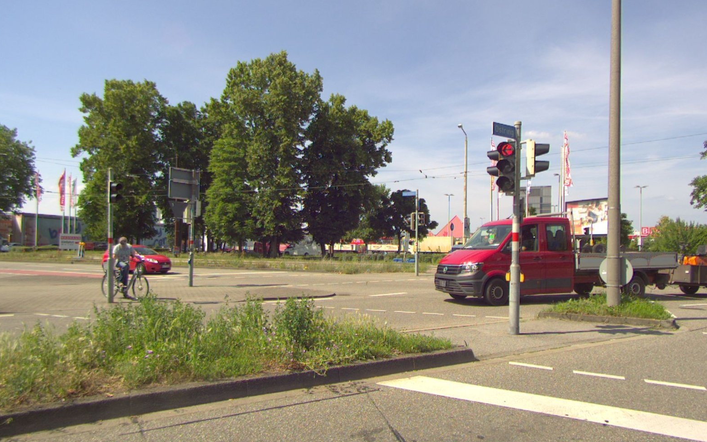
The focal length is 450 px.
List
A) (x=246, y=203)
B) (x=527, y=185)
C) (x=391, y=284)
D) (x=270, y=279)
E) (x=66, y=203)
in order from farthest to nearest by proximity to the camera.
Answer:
1. (x=66, y=203)
2. (x=246, y=203)
3. (x=527, y=185)
4. (x=270, y=279)
5. (x=391, y=284)

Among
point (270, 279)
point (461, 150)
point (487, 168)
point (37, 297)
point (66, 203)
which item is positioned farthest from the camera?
point (66, 203)

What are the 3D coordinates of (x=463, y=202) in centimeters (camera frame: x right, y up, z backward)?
(907, 142, -3748)

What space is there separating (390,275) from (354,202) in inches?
1423

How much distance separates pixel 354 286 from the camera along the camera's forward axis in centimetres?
1608

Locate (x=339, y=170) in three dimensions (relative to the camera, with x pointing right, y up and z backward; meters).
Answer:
(-1.57, 5.29, -49.25)

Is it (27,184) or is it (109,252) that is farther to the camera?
(27,184)

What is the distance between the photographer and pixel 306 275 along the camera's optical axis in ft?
66.9

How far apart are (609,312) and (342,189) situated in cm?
4148

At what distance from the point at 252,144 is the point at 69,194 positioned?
4371 cm

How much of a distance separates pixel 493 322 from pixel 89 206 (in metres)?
66.1

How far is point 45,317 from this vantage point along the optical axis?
341 inches

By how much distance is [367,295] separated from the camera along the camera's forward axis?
524 inches

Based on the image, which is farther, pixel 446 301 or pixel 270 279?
pixel 270 279

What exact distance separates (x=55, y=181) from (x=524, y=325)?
72.0 metres

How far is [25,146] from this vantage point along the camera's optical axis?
74731mm

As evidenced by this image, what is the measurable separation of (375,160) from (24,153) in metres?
62.2

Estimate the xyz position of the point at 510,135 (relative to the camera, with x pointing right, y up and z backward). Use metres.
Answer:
(2.60, 1.37, -7.60)

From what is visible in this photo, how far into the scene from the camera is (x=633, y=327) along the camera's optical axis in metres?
8.07

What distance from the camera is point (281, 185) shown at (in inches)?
1783

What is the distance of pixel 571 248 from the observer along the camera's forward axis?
1242 cm

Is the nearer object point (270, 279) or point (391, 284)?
point (391, 284)

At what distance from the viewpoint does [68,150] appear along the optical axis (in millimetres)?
58696
